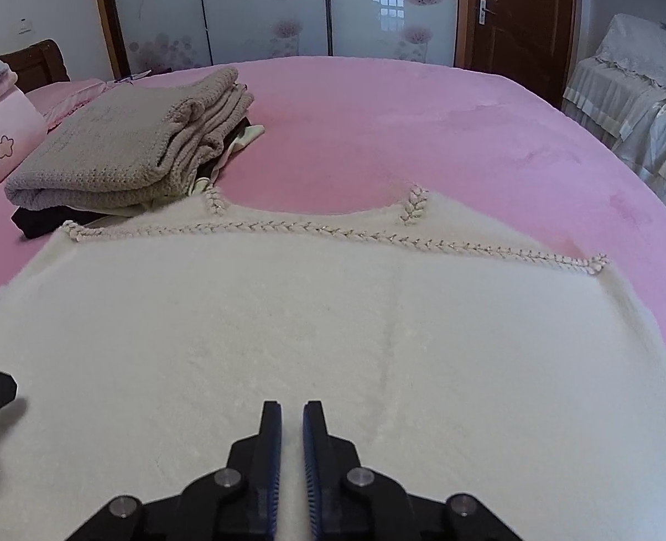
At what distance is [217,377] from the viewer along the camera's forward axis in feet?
0.52

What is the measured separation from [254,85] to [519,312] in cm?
79.9

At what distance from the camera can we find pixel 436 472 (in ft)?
0.41

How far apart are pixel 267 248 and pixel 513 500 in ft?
0.71

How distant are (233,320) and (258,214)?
11.5 cm

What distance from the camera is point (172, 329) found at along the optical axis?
0.597 feet

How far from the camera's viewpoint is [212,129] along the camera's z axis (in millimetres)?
359

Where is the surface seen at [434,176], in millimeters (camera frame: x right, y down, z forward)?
(113, -105, 354)

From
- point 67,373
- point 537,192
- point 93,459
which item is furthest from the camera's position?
point 537,192

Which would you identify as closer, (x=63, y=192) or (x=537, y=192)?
(x=63, y=192)

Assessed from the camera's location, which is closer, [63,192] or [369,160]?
[63,192]

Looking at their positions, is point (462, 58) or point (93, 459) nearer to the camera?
point (93, 459)

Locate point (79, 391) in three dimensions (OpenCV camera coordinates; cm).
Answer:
(-14.5, 6.6, 14.5)

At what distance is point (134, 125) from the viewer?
1.029 feet

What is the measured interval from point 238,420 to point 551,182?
459 mm

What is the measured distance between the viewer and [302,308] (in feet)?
0.64

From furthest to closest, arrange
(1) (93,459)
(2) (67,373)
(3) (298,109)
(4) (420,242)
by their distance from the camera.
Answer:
(3) (298,109) > (4) (420,242) > (2) (67,373) > (1) (93,459)

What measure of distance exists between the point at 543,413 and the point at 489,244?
0.461ft

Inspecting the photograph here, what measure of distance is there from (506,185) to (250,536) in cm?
40.5

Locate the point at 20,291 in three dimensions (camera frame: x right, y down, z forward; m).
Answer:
(-0.277, 0.006, 0.207)

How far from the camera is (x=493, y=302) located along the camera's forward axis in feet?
0.67

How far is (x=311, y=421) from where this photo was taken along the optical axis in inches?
4.32

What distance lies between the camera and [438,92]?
713 mm
